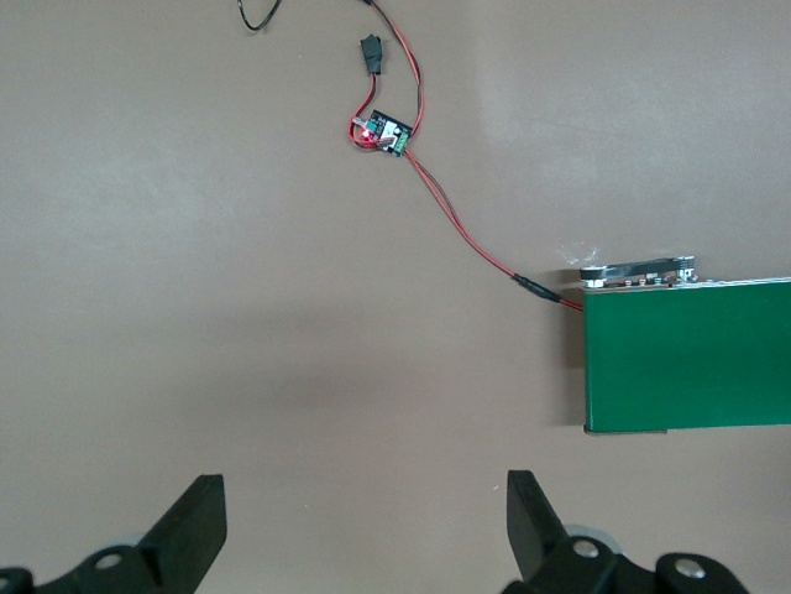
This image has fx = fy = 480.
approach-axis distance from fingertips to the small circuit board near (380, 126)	38.5 cm
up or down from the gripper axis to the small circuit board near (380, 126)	up
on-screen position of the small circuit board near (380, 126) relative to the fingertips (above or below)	above
